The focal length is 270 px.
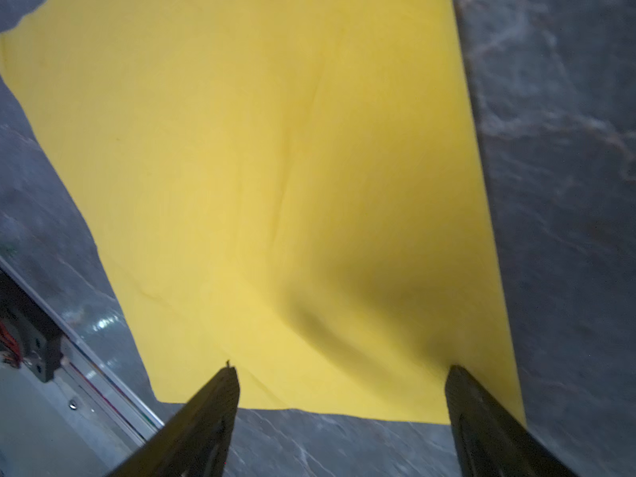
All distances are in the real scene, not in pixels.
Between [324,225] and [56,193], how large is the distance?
178 millimetres

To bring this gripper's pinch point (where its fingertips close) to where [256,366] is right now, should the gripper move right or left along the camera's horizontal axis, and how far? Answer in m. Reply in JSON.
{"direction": "left", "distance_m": 0.037}

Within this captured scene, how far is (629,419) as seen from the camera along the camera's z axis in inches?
2.83

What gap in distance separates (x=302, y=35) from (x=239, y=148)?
1.62 inches

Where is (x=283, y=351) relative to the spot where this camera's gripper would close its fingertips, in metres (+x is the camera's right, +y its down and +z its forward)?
(-0.023, 0.001, 0.032)

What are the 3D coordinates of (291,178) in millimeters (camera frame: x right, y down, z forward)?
(-9, -20, 95)

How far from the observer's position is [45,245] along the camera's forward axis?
0.667 feet

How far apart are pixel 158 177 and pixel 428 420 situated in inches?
5.89

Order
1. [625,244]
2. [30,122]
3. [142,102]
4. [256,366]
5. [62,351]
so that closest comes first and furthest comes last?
1. [625,244]
2. [142,102]
3. [256,366]
4. [30,122]
5. [62,351]

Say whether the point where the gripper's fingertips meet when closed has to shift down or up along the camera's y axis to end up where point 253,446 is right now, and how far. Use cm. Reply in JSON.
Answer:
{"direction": "down", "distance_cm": 6.6}

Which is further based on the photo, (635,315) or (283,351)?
(283,351)

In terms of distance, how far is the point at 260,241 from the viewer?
0.360 ft

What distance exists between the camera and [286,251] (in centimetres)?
10.6

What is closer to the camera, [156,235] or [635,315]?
[635,315]

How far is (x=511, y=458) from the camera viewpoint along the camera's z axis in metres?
0.058

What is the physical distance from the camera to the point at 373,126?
78 millimetres

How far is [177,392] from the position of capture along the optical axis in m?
0.184

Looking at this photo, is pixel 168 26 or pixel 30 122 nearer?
pixel 168 26

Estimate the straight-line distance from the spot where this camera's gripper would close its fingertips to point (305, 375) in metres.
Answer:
0.035

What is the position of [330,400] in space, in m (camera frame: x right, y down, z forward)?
(0.006, 0.069, 0.124)

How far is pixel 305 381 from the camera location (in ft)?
0.418

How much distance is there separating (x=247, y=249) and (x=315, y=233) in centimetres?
3.3

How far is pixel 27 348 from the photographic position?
0.253 m

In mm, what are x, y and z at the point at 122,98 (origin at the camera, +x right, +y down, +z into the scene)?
(-84, -57, 123)

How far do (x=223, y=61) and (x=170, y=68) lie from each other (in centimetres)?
2.7

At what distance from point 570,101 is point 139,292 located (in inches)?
8.05

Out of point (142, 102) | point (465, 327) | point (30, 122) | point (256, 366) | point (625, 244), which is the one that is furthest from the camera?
point (30, 122)
